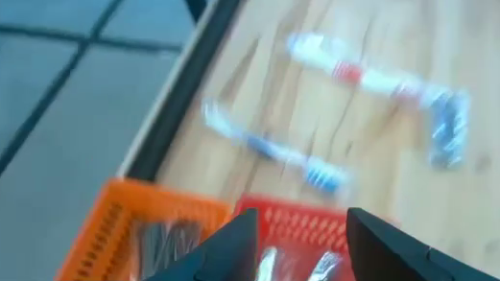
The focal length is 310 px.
Please report the distance between the lens and the red basket at <301, 228>.
A) 4.7 inches
B) 2.3 inches
C) 1.1 inches
D) 9.6 inches
Answer: D
Vertically, in the gripper's view, how far is the red basket at <301, 228> from the jaws' center line?
A) 2.9 inches down
B) 2.9 inches up
Answer: A
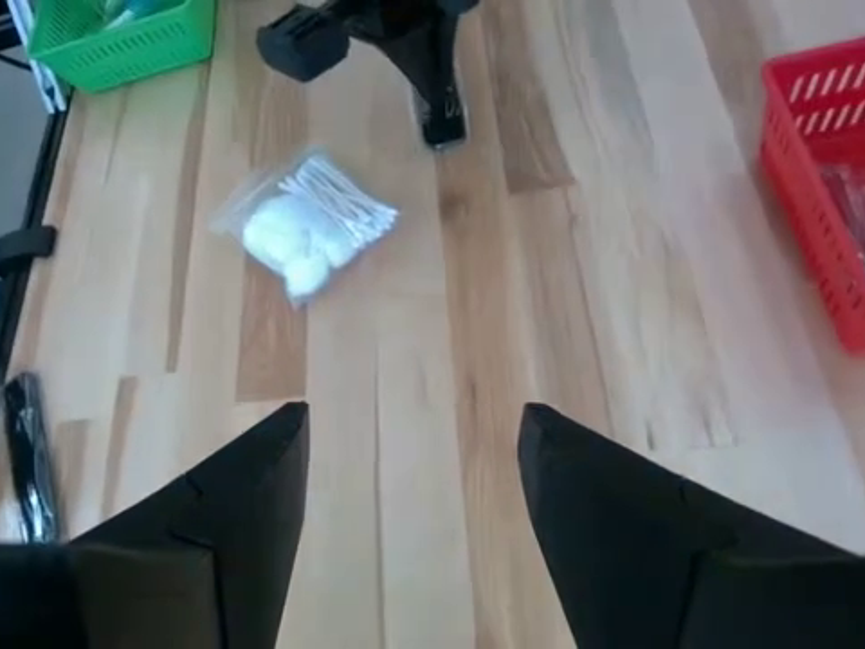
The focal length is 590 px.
Please report the distance between the lens and the red basket at <849, 118>.
A) 2.9 inches
B) 24.6 inches
C) 12.1 inches
D) 5.9 inches
Answer: C
Vertically, in the gripper's view, how far is the red basket at <849, 118> from the jaws' center line?
A) 2.0 inches down
B) 2.0 inches up
Answer: B
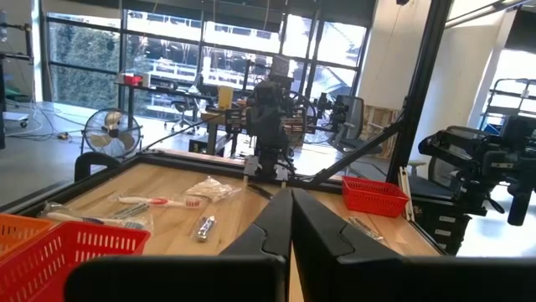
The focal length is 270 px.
Please report the distance between the lens and the red basket at <36, 268>.
A) 8.3 inches
B) 11.8 inches
Answer: B
Vertically, in the gripper's view, how far is the red basket at <36, 268> from the jaws' center line?
A) 6.6 inches down
B) 6.6 inches up
Answer: A
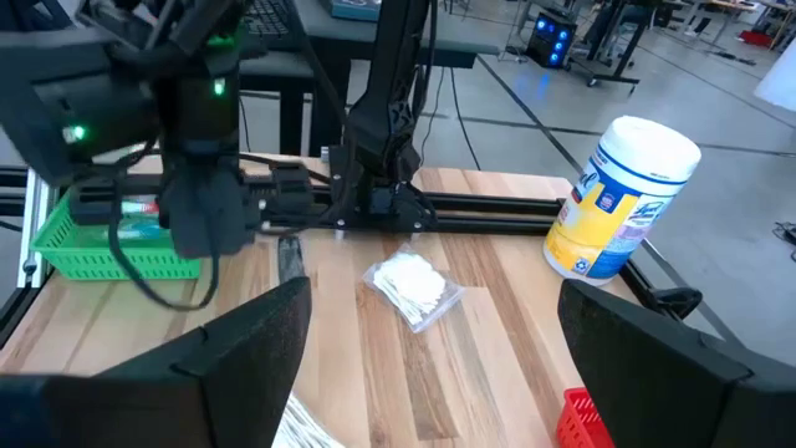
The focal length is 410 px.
Please report the distance between the lens and the green basket at <78, 255>.
A) 15.4 inches
B) 161.5 inches
C) 33.7 inches
D) 73.8 inches
Answer: A
Vertically, in the gripper's view, how far is the red basket at <578, 428> from the jaws' center line?
A) 9.2 inches up
B) 9.2 inches down
Answer: B
